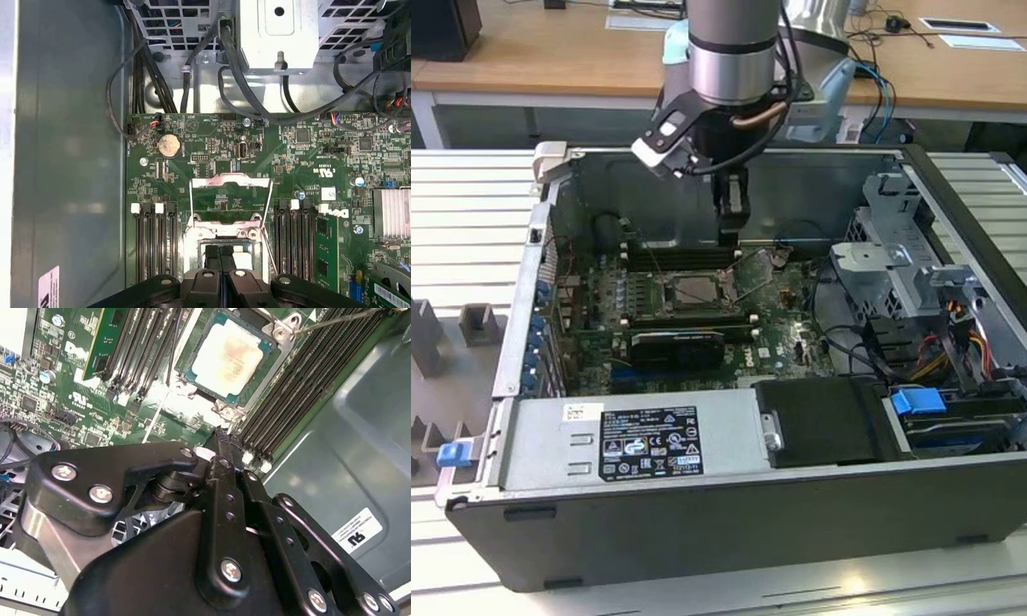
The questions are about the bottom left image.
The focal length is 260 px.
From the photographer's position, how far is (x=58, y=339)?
18.9 cm

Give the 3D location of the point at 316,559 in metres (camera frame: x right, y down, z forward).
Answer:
(0.044, 0.039, 0.100)

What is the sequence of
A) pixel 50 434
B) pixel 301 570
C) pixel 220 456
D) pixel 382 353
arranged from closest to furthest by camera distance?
1. pixel 301 570
2. pixel 220 456
3. pixel 382 353
4. pixel 50 434

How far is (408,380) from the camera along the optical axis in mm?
154

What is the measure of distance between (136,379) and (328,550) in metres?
0.176

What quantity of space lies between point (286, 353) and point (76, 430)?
0.627 ft

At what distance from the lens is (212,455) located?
143 mm

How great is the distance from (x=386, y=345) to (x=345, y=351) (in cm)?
2.8

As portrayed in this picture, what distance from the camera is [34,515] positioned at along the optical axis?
0.222 feet

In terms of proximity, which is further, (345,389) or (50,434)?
(50,434)

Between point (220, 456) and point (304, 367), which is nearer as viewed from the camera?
point (220, 456)

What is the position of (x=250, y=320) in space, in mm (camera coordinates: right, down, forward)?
(33, -99, 179)

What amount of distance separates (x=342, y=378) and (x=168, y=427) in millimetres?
148

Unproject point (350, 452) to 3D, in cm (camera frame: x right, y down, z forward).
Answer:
(9.8, -0.5, 16.9)

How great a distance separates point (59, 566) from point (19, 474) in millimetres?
258

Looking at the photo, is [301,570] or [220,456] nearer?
[301,570]

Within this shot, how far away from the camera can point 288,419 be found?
0.728 feet

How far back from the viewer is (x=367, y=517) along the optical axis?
0.138 metres

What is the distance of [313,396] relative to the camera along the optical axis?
20.6 centimetres

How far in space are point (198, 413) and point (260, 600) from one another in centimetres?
17.1

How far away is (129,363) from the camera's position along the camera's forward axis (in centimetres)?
19.5

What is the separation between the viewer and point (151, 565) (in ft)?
0.198

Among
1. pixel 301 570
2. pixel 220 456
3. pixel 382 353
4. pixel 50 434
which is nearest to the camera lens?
pixel 301 570
